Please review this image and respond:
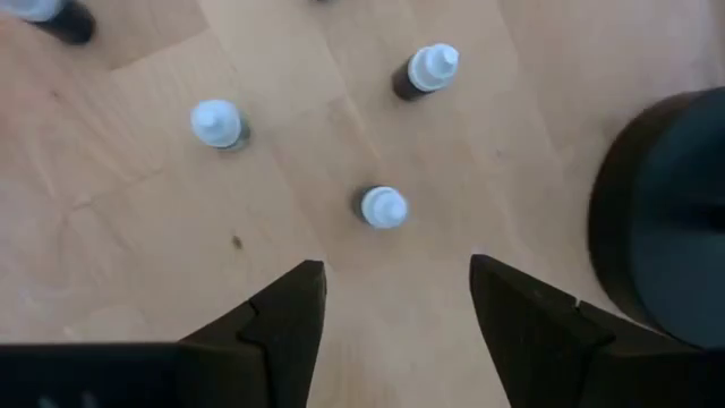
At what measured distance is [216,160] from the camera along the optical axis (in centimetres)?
16.5

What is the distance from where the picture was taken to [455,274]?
0.627 ft

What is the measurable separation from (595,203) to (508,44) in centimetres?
9.9

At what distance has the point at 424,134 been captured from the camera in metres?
0.183

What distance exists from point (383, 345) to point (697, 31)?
0.252 m

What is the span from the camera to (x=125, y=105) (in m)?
0.156

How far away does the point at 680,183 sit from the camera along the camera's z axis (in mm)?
186

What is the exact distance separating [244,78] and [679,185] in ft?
0.731

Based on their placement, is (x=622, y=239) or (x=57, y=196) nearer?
(x=57, y=196)

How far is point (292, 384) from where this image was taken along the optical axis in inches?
2.84

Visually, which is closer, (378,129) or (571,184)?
(378,129)

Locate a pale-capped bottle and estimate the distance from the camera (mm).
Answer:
(385, 209), 148 mm

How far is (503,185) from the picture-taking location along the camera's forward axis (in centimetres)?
19.3

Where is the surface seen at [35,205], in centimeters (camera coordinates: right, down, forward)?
(-13.9, 0.0, 15.2)

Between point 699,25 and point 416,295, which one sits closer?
point 416,295

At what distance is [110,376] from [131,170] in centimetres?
14.9

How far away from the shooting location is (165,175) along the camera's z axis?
161 mm

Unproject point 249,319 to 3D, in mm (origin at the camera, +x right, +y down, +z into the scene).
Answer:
(-21, 20, 65)
